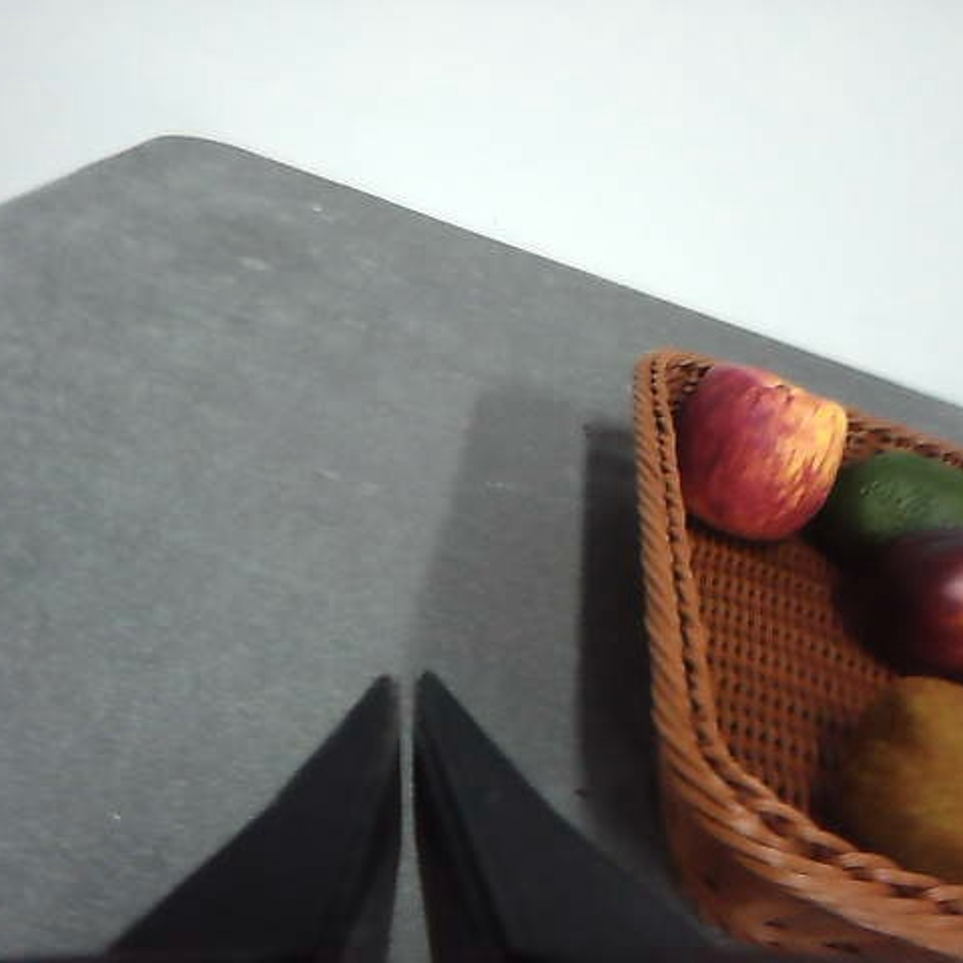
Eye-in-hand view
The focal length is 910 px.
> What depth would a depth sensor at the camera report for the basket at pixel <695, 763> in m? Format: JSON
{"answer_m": 0.212}
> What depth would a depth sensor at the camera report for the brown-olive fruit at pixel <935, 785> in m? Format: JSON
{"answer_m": 0.251}
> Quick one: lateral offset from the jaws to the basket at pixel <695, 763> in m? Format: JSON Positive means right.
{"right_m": 0.065}
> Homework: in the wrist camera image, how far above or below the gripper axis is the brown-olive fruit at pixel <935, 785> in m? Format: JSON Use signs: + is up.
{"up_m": -0.095}
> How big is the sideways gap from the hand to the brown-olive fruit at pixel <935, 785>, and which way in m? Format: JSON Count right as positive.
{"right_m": 0.143}
